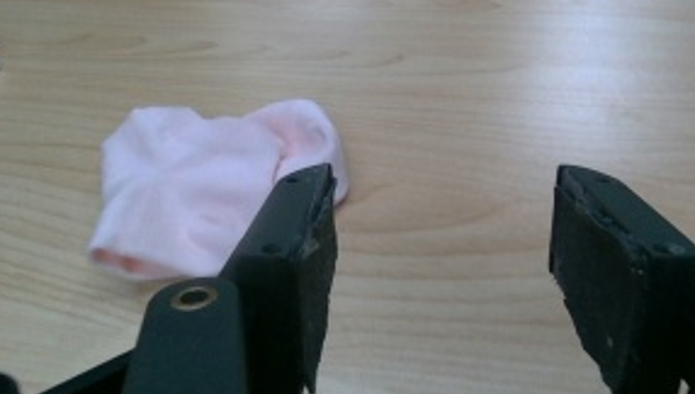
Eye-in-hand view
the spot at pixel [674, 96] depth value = 0.235 m
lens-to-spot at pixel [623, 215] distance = 0.075 m
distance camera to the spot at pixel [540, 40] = 0.283 m
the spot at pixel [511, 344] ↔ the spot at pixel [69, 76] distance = 0.292 m
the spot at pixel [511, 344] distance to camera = 0.170 m
